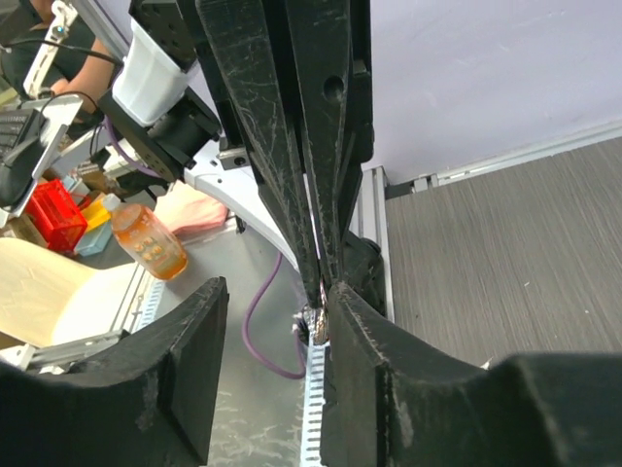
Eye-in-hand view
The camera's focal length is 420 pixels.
pixel x=169, y=136 camera distance: 18.8 inches
direct distance pixel x=169, y=136–pixel x=522, y=56: 20.6 inches
which nearer pixel x=139, y=152 or pixel x=36, y=327: pixel x=139, y=152
estimated depth of pixel x=591, y=287: 19.9 inches
direct distance pixel x=573, y=213–pixel x=139, y=152: 22.1 inches
pixel x=465, y=305 camera depth: 21.8 inches
measured depth of pixel x=573, y=213: 22.7 inches
pixel x=522, y=56 depth: 25.2 inches
